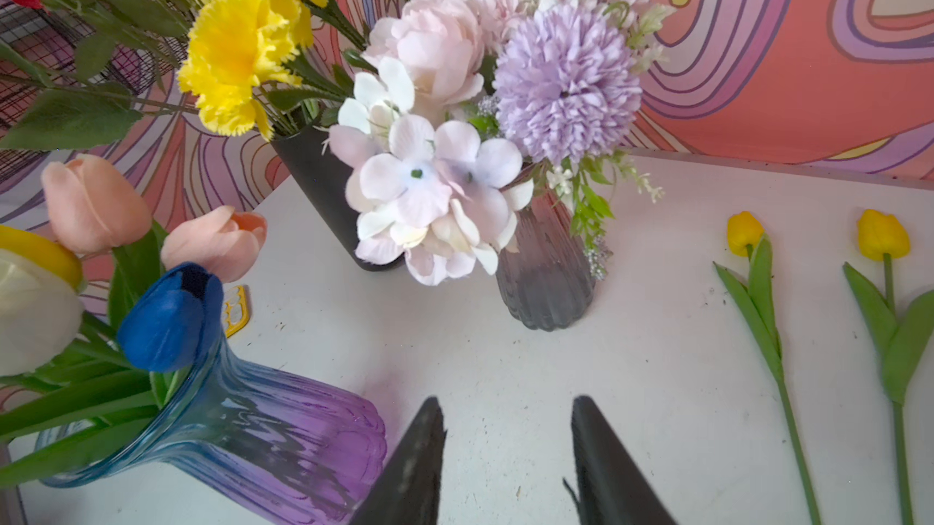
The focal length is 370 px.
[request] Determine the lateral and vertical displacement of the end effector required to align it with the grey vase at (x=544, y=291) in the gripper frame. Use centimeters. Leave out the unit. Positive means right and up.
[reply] [3.5, -13.7]
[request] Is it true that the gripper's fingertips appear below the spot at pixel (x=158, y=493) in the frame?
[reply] no
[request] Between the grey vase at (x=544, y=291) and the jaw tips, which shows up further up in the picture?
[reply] the grey vase at (x=544, y=291)
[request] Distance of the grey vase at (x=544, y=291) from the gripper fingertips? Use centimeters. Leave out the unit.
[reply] 26.3
